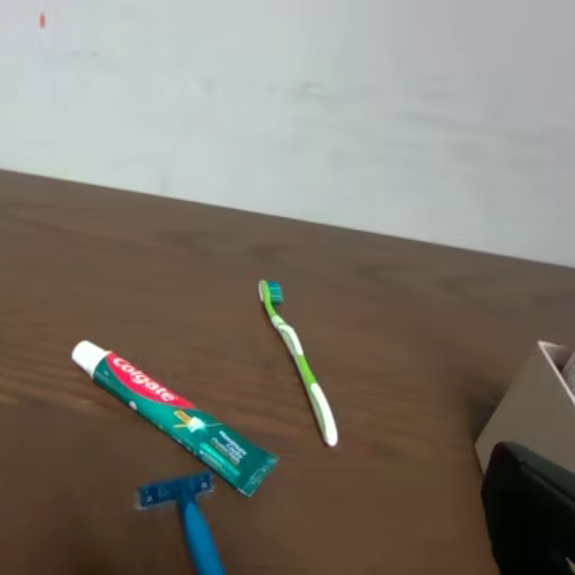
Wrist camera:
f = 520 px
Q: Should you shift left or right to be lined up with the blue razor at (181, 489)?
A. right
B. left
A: B. left
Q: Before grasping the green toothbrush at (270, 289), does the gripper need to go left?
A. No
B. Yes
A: A. No
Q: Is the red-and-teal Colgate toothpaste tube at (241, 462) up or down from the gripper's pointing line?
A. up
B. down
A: B. down
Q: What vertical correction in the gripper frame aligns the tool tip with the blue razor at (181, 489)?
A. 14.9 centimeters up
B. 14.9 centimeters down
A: B. 14.9 centimeters down
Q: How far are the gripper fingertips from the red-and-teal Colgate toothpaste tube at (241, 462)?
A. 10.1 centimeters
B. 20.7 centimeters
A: B. 20.7 centimeters
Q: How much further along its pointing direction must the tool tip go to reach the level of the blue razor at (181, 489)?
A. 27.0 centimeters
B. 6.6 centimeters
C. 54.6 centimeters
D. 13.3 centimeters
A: D. 13.3 centimeters
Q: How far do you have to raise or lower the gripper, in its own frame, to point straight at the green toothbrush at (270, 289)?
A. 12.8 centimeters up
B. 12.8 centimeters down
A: B. 12.8 centimeters down
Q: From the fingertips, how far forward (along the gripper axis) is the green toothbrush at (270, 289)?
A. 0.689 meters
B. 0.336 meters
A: B. 0.336 meters
